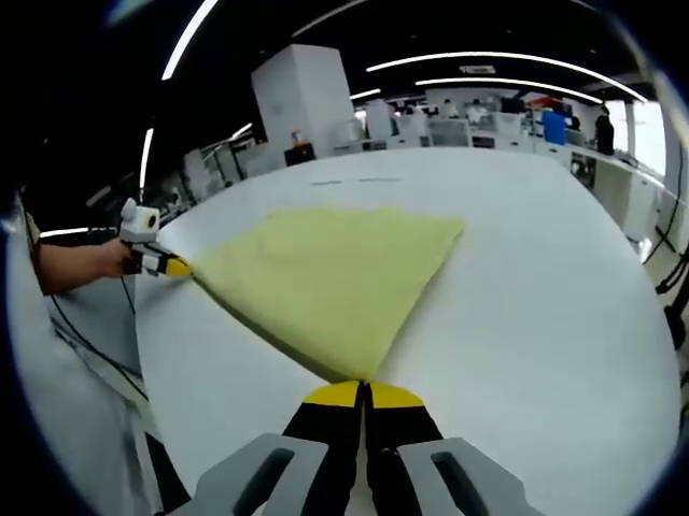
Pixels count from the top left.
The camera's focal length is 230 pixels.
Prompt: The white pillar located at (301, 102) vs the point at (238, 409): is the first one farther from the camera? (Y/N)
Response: Y.

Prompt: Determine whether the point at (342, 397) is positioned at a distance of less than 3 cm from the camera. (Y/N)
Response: N.

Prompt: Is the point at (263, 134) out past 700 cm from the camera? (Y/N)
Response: N.

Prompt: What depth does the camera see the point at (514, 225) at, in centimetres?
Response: Roughly 21.8 cm from the viewpoint.

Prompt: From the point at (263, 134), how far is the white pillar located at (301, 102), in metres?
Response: Somewhere around 1.071 m.

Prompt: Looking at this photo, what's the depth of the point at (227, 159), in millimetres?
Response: Looks like 4390 mm.

